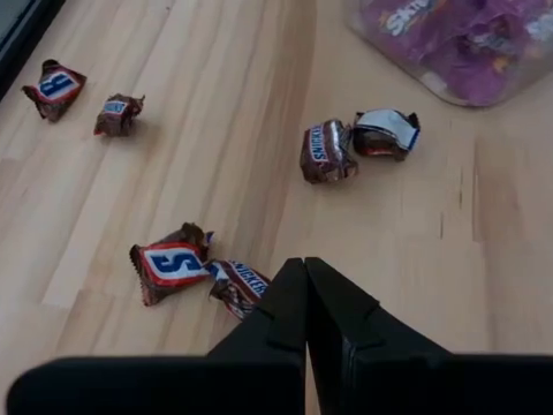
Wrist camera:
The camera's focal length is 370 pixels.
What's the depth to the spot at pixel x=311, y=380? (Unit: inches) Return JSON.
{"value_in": 7.3}
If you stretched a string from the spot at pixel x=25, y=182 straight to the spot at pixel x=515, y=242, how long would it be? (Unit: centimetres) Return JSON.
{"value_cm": 32.8}
